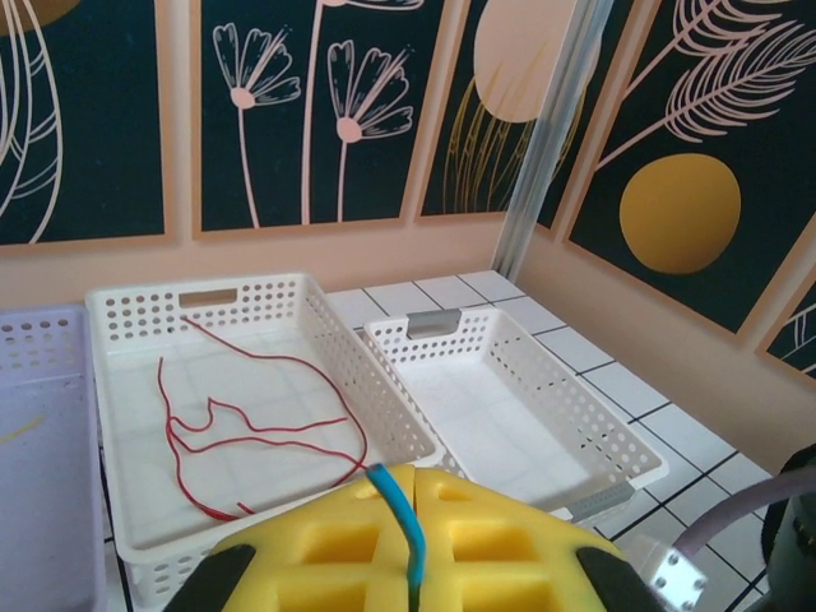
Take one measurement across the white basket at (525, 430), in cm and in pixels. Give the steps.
Real size ≈ 30.1 cm
Opposite edges: (407, 316), (611, 512)
Size in pixels = √((611 − 407)² + (512 − 316)²) = 283 px
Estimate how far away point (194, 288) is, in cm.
58.9
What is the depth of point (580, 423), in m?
0.582
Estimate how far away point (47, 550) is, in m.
0.380
